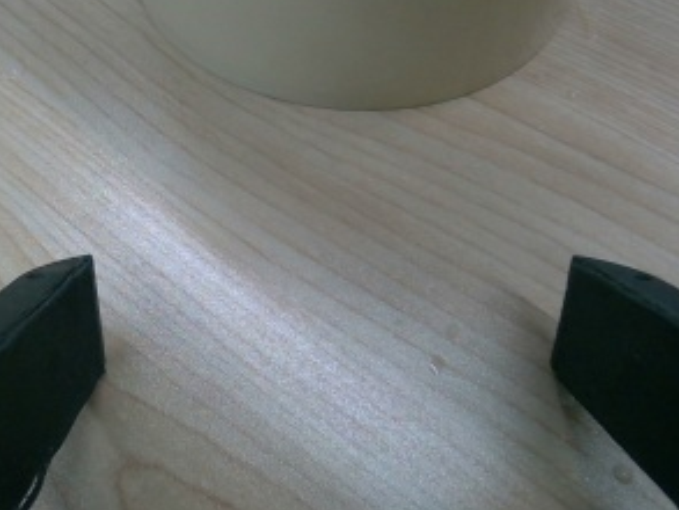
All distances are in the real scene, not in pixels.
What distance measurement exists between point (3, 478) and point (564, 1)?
0.15 metres

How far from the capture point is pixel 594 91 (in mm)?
139

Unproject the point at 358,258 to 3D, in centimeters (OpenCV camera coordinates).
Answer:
(0.4, 0.1, 11.1)

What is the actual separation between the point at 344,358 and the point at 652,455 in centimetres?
5.0

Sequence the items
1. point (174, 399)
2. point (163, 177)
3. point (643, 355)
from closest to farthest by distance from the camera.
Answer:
point (643, 355) < point (174, 399) < point (163, 177)

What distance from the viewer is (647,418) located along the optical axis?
0.07m

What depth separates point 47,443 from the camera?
0.07 meters

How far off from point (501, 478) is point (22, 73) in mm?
149

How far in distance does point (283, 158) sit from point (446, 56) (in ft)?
0.14

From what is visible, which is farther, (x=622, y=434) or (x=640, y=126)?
(x=640, y=126)

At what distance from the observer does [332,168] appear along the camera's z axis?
121 mm

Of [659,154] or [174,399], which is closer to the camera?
[174,399]

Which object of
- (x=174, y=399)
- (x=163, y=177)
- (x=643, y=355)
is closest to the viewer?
(x=643, y=355)

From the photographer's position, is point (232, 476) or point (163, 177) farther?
point (163, 177)

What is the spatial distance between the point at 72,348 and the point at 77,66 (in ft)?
0.30

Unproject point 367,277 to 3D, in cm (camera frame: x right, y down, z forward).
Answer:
(0.6, 0.5, 10.9)

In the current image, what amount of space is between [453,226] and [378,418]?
0.151 ft

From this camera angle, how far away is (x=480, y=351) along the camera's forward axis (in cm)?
10.4

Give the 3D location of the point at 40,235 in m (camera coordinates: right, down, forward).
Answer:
(-0.067, -0.004, 0.106)

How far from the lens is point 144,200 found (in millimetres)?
112

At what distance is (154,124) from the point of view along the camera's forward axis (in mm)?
122

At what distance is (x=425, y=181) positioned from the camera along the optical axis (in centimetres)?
12.1

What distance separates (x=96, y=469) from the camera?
3.45 inches
